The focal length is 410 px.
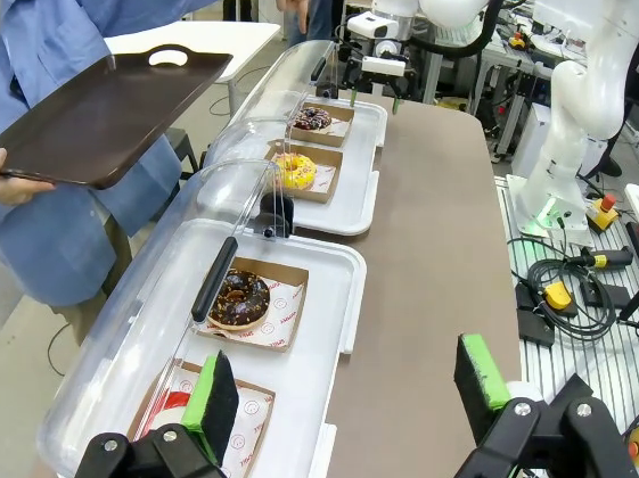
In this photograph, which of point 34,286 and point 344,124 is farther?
point 344,124

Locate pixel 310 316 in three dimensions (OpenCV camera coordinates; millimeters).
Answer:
(-13, 113, 592)

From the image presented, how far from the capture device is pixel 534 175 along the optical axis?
1179mm

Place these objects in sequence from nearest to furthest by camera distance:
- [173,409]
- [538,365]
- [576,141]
[173,409] → [538,365] → [576,141]

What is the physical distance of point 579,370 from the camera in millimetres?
782

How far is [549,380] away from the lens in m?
0.748

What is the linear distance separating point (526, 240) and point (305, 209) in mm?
749

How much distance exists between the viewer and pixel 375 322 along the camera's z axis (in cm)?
61.2

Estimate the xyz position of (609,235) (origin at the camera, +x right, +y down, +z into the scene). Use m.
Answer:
(1.052, -0.012, 1.238)

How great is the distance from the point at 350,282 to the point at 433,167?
468 mm

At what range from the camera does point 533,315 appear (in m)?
0.872

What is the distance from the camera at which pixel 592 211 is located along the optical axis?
1.248 metres

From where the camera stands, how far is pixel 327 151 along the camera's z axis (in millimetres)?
898

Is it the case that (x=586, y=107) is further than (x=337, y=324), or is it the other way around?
(x=586, y=107)

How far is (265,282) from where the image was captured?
2.020ft

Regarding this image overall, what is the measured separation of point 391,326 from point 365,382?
0.362ft

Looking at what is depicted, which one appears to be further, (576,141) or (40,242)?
(576,141)

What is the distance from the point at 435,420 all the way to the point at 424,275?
269mm

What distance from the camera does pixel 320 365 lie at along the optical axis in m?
0.537

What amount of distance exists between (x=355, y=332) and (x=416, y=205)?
14.59 inches

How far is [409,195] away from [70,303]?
713mm

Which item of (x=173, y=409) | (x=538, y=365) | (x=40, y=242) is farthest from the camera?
(x=538, y=365)

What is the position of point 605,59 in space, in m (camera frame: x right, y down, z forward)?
(0.712, -0.437, 0.778)
